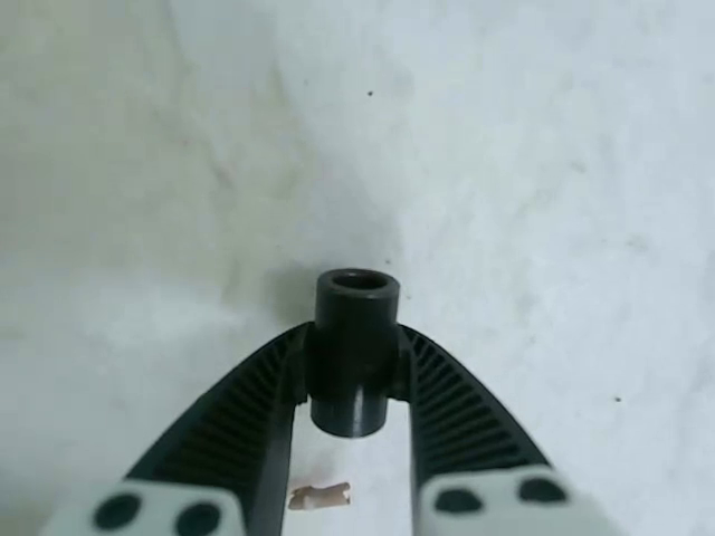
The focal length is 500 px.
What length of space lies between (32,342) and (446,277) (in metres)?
0.111

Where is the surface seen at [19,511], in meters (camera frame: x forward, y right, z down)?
(0.155, -0.108, 0.076)

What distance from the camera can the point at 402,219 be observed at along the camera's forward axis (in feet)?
0.406

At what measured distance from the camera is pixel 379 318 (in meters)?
0.110

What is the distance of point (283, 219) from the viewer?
0.123m

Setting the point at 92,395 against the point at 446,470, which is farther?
the point at 92,395

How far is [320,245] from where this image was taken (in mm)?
126

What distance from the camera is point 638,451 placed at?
0.149 metres

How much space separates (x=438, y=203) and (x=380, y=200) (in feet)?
0.047

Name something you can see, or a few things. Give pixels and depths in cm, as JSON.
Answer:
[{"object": "black sleeve", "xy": [355, 303], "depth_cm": 10.7}, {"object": "white bench", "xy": [536, 168], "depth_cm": 12.0}]

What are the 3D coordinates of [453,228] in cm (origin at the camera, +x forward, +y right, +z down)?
(12.5, 2.1, -1.0)

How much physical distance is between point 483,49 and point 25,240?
0.118m

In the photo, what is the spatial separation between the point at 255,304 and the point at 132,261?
3.2 centimetres

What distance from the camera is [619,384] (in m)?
0.141

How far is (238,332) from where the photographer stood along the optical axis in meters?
0.134

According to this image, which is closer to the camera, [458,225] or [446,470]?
[446,470]

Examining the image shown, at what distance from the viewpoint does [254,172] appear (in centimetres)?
11.9
